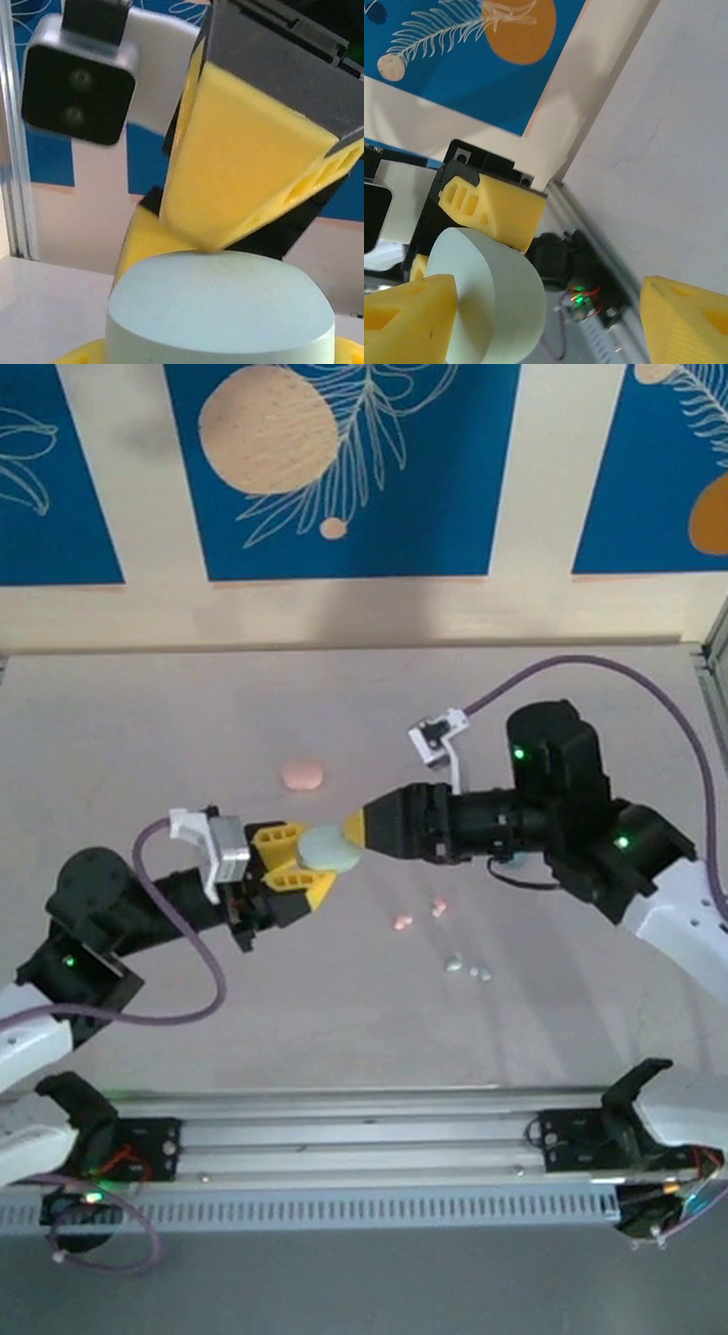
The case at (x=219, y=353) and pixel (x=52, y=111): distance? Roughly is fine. About 14 centimetres, straight-line.
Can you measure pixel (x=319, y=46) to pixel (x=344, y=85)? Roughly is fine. My estimate is 3 centimetres.
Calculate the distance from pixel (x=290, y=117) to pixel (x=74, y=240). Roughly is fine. Estimated: 86 centimetres.
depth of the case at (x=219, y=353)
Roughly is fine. About 7 centimetres.
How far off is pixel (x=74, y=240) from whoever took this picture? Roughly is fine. Its depth is about 92 centimetres.
